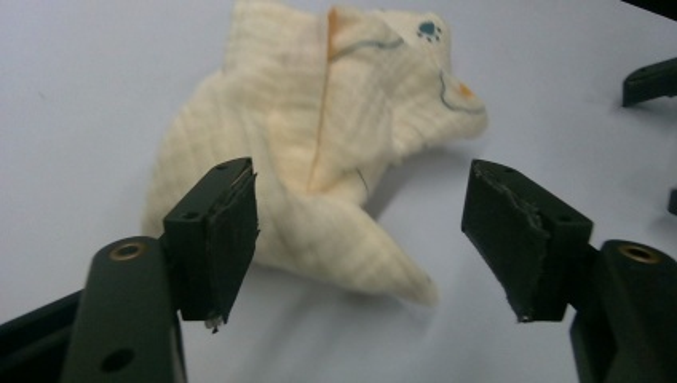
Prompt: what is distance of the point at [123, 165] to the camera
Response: 19.1 cm

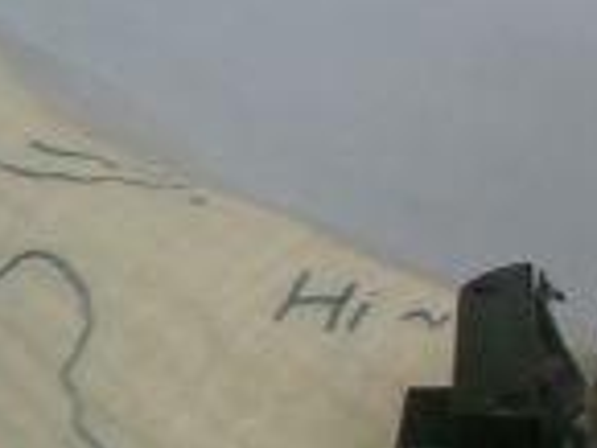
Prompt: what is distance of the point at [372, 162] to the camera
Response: 17.2 cm

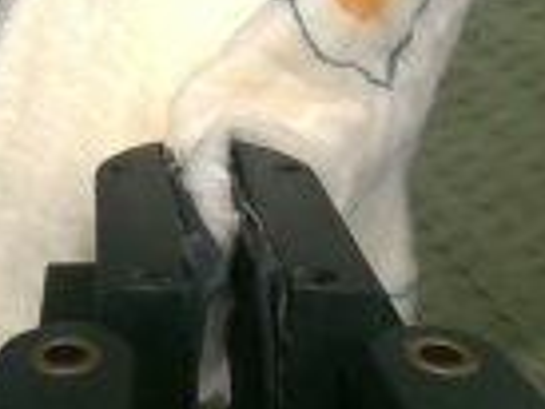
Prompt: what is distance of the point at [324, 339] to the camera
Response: 7.9 cm

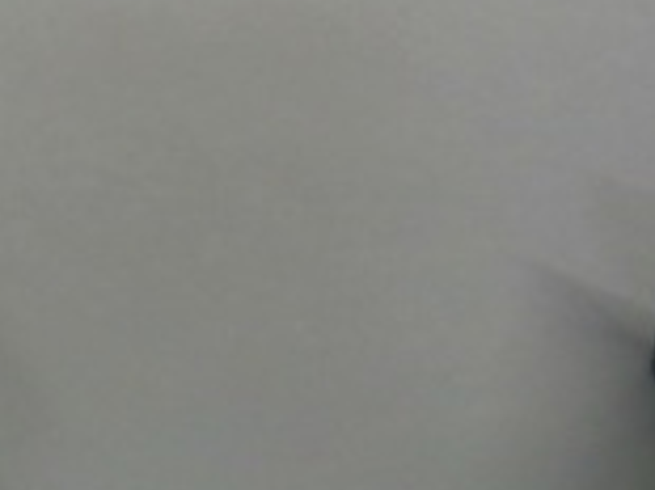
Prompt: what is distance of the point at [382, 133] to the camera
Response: 12.0 cm

